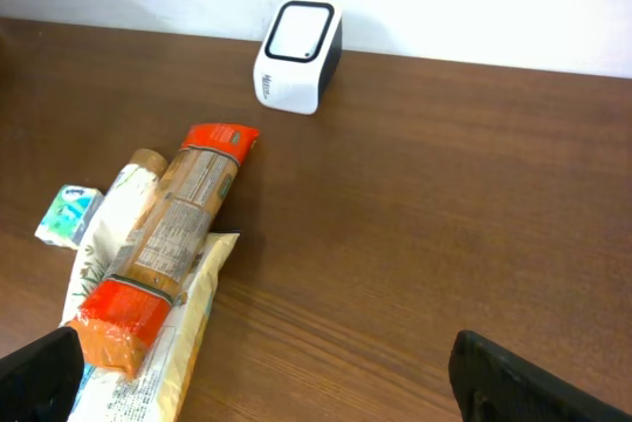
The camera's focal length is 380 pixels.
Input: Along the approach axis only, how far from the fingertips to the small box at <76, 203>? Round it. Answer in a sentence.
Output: Ignoring sideways offset, the small box at <76, 203> is ahead of the fingertips along the gripper's pointing direction by 34 centimeters.
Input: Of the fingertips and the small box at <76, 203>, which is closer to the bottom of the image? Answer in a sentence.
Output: The fingertips are nearer the bottom of the image than the small box at <76, 203>.
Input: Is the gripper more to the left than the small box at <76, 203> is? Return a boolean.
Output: False
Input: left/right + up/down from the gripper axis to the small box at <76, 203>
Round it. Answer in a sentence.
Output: The in-plane displacement from the gripper axis to the small box at <76, 203> amounts to 23 centimeters left and 11 centimeters down.
